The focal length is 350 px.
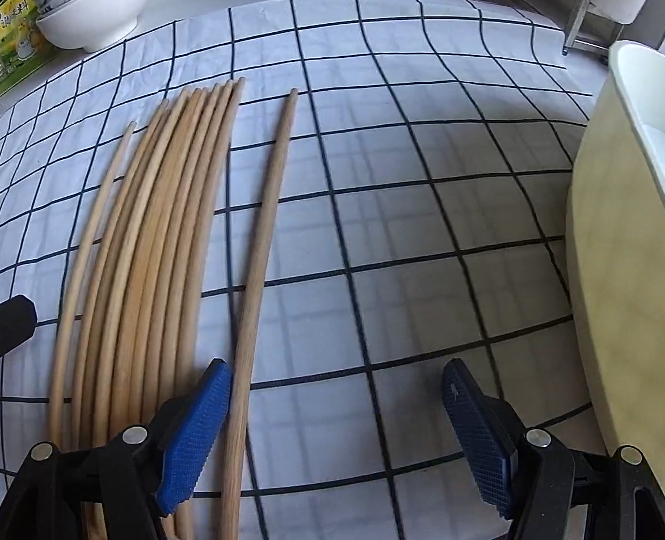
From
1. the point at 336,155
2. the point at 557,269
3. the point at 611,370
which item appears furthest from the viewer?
the point at 336,155

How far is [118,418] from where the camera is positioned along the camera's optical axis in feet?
0.34

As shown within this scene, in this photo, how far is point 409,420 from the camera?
0.11m

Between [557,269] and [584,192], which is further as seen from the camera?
[557,269]

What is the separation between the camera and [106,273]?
132mm

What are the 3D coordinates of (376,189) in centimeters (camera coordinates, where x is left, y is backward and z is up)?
(-2.0, -15.4, 3.6)

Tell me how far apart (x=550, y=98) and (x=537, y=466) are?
0.769 feet

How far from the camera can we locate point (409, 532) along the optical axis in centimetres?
9.4

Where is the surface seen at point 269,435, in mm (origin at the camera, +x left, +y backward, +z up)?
(22, -111, -58)

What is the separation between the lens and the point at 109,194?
6.24 inches

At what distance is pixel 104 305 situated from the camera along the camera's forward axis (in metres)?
0.13

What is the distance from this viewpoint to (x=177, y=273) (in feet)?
0.44

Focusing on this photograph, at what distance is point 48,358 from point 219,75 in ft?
0.64

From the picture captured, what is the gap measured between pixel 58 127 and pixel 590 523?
358 mm

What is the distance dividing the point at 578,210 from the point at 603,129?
0.04m

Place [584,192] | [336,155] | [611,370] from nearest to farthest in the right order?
[611,370] < [584,192] < [336,155]

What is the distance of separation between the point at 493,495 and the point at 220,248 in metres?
0.13

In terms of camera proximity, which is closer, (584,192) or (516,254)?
(584,192)

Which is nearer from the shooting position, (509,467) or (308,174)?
(509,467)

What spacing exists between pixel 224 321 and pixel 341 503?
8.0 centimetres

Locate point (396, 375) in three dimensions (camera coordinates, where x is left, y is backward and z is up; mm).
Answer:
(-23, -119, -37)

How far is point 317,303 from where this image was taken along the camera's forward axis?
0.13 metres

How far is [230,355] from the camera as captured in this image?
123 mm
